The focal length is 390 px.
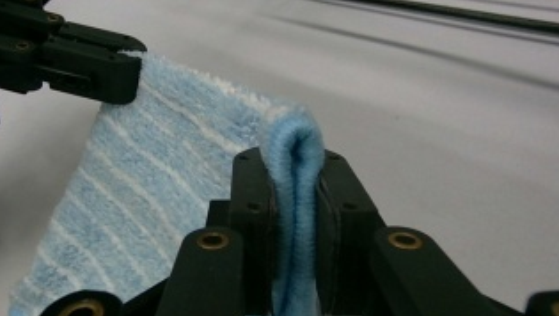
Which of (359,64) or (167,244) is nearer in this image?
(167,244)

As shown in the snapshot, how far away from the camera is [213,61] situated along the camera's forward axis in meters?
0.26

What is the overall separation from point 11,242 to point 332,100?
0.741 ft

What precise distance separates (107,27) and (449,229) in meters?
0.34

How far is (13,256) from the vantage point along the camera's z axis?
23.4cm

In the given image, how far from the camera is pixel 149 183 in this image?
170 millimetres

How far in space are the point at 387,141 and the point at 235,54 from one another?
12.4cm

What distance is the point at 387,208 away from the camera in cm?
15.9

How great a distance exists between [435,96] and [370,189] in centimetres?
5.3

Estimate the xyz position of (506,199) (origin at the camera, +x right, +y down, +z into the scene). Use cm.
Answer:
(8.1, 1.5, 14.4)

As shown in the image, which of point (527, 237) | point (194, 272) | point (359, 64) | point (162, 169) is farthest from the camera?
point (359, 64)

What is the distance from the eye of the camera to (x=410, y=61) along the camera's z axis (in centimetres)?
19.2

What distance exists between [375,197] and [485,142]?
48 millimetres

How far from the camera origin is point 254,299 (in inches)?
3.10

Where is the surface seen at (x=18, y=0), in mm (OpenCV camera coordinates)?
(-129, -78, 180)

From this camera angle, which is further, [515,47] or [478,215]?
[515,47]

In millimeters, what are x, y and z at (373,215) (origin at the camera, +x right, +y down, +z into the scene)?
(18, 11, 78)

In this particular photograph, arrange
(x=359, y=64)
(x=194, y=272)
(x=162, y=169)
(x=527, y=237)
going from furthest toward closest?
(x=359, y=64) → (x=162, y=169) → (x=527, y=237) → (x=194, y=272)

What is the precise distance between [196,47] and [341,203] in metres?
0.23

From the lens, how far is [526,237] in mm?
135

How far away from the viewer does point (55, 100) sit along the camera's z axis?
318 mm

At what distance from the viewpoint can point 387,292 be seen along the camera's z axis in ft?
0.21

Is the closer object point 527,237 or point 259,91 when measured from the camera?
point 527,237
